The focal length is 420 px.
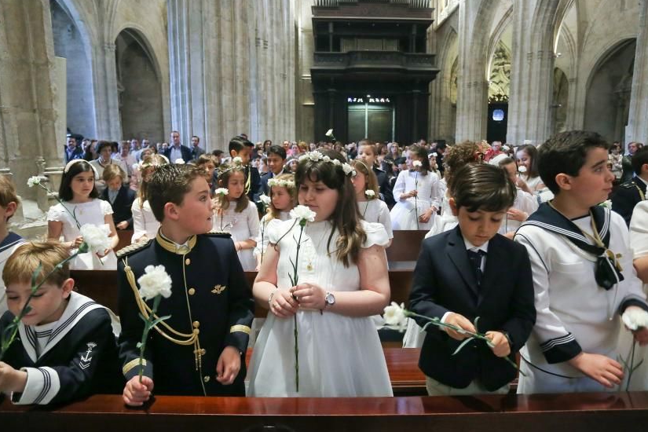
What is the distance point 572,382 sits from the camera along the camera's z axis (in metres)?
1.61

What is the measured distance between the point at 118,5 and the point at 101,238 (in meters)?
19.8

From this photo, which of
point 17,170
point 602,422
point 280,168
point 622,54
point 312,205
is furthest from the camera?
point 622,54

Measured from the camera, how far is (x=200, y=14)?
856 cm

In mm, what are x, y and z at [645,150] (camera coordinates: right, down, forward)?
(2514, -515, 3249)

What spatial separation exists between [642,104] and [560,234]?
34.8 feet

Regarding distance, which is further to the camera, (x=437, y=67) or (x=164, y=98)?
(x=437, y=67)

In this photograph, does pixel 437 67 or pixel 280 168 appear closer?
pixel 280 168

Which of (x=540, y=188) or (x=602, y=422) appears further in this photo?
(x=540, y=188)

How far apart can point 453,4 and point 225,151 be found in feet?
69.9

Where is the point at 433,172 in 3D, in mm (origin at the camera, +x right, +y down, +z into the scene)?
(1527, -608, 5836)

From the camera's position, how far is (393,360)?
2.59m

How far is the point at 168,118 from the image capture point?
71.0ft

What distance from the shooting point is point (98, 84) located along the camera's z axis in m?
16.4

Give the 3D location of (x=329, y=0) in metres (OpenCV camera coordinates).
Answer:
(0.34, -12.88, 25.03)

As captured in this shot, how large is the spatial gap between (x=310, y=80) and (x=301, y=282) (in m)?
26.4

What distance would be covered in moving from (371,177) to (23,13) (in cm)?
372

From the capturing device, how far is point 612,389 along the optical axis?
165 centimetres

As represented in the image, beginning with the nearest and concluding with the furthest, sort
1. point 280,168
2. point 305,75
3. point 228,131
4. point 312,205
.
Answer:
point 312,205 → point 280,168 → point 228,131 → point 305,75

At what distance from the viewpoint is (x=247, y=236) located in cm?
356

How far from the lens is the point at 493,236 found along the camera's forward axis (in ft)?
5.03

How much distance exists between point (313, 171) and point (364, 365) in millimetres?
874

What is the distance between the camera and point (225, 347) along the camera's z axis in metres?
1.71
